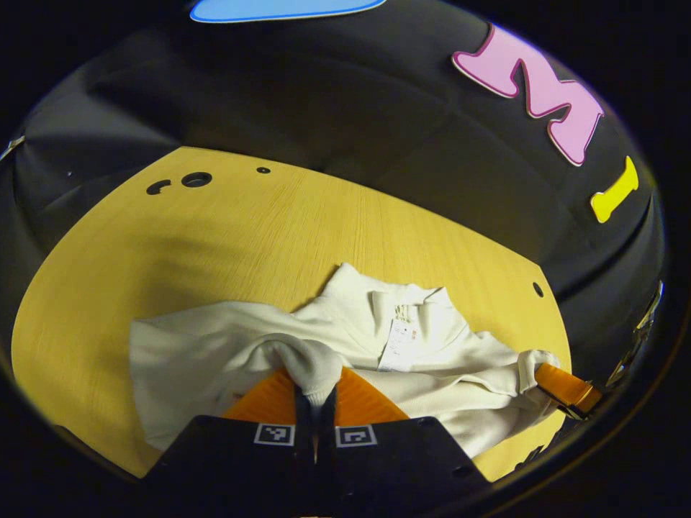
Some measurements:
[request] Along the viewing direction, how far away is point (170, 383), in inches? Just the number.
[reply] 4.4
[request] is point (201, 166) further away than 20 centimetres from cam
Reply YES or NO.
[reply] YES
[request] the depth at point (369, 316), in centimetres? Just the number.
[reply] 22.9
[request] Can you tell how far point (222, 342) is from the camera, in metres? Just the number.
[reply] 0.149
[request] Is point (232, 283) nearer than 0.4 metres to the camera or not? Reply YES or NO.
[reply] YES
